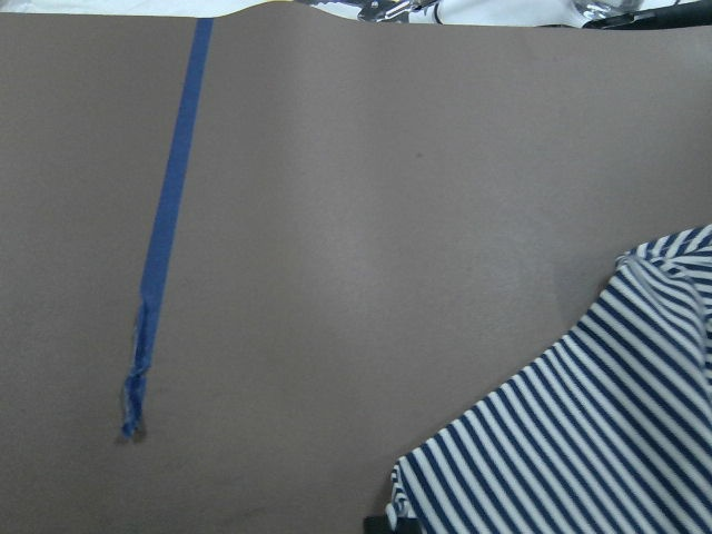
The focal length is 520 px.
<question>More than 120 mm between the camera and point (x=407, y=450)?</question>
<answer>Yes.</answer>
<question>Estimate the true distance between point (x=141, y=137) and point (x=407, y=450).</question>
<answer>200 mm.</answer>
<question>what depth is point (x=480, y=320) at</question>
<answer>220 mm.</answer>
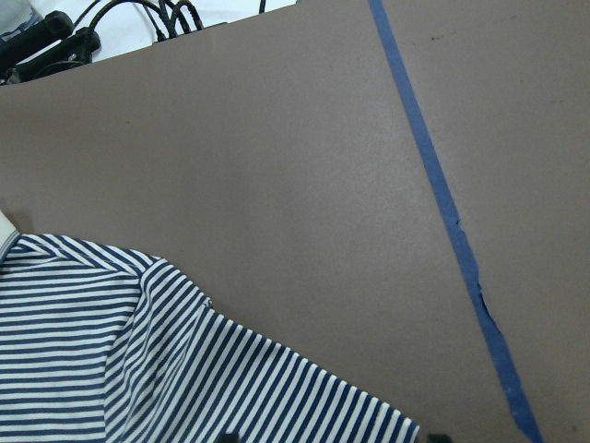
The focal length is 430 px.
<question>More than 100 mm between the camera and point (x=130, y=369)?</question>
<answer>Yes.</answer>
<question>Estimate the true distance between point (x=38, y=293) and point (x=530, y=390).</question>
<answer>310 mm.</answer>
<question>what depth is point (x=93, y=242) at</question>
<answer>308 mm.</answer>
